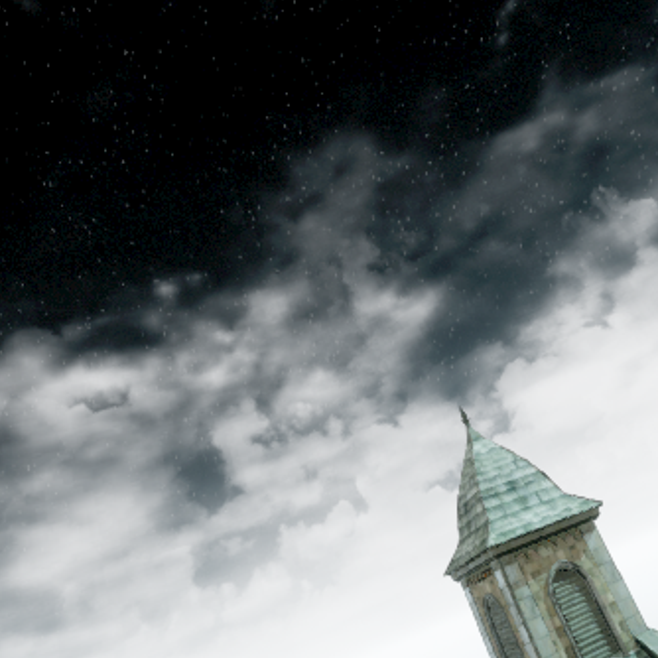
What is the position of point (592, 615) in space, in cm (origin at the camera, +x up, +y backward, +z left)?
(-1232, -2499, -1062)

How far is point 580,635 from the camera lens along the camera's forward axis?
80.6 feet

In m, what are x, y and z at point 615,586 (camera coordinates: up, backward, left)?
(-11.51, -25.64, -11.92)

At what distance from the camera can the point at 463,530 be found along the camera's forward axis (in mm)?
29684

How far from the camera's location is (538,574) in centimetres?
2553

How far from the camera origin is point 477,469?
28734 millimetres

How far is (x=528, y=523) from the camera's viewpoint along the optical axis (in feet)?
86.5

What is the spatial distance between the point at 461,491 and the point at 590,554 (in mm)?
6258

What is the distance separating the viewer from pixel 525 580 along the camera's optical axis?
25.4 metres

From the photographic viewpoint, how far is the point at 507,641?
1044 inches

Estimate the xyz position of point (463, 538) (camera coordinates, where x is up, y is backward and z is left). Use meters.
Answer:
(-10.86, -29.61, -6.49)

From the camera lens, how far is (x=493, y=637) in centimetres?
2735

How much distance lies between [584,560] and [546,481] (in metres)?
3.54

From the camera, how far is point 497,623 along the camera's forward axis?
27.1 meters
